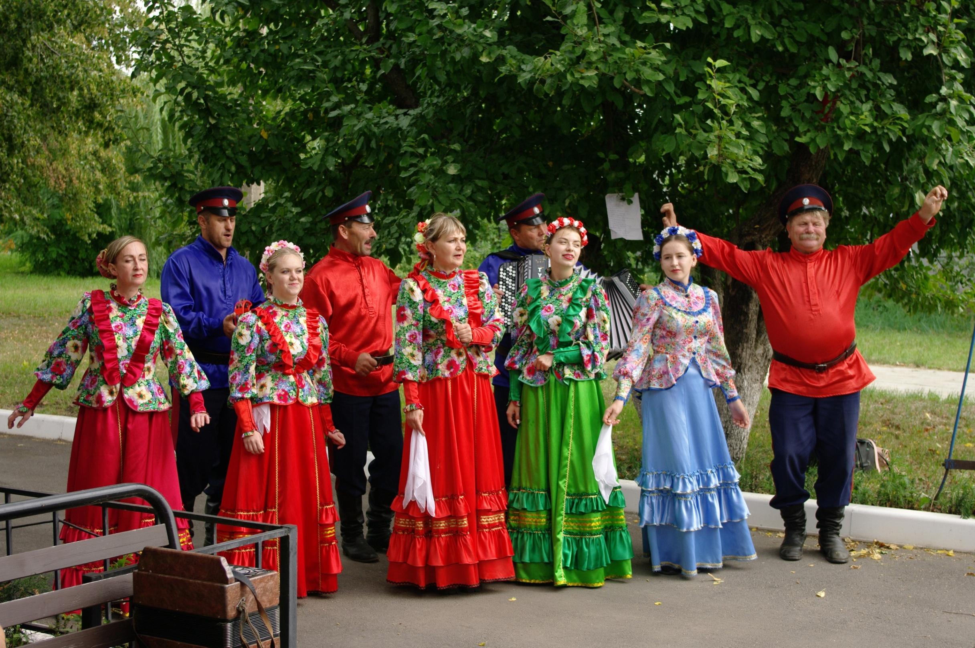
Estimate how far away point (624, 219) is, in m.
6.926
